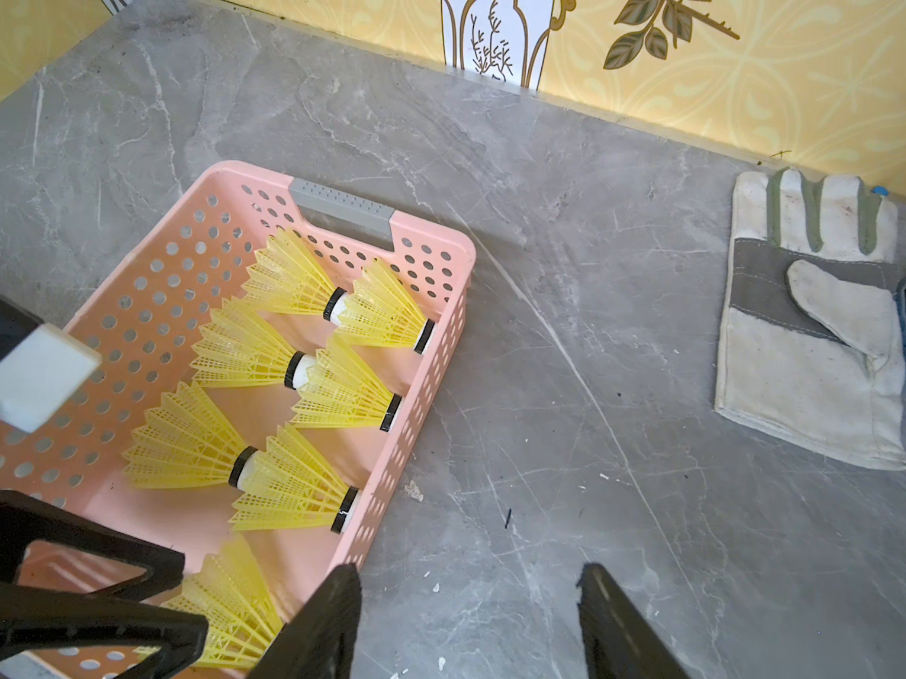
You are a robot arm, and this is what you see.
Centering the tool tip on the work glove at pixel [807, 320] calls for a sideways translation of 279 millimeters to the right.
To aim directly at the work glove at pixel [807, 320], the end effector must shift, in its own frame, down.
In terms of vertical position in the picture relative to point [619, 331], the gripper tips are further down.
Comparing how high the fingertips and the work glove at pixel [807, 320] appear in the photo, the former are lower.
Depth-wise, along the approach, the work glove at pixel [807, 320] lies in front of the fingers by 242 millimeters.
